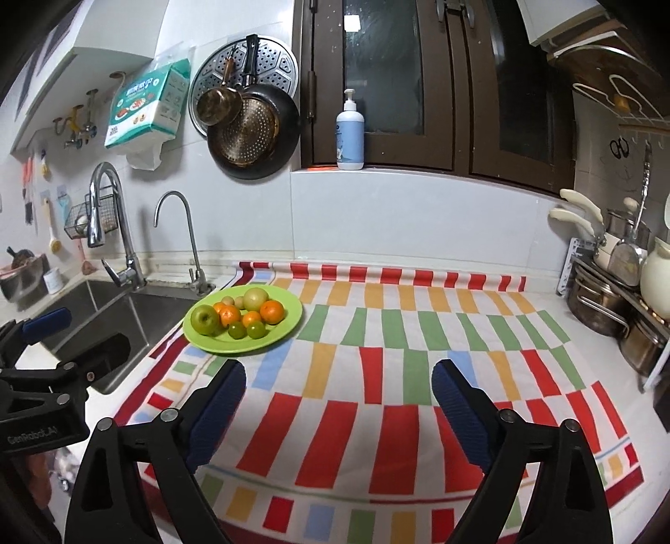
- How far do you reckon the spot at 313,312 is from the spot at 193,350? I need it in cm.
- Straight line: 22.7 centimetres.
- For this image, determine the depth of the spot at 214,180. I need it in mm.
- 545 millimetres or so.
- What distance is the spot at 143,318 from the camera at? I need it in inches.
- 18.7 inches from the camera.
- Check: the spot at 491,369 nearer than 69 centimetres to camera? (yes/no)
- yes
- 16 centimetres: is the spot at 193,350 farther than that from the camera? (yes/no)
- yes
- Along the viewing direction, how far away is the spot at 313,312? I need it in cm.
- Roughly 47.6 centimetres.
